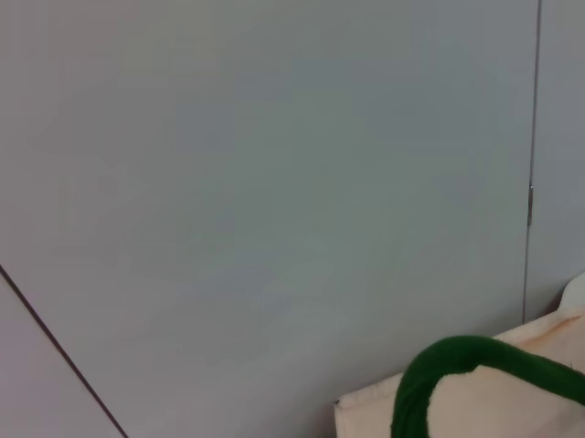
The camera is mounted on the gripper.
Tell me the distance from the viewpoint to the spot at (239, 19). 0.312 m
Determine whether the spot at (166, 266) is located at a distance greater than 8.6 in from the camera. yes
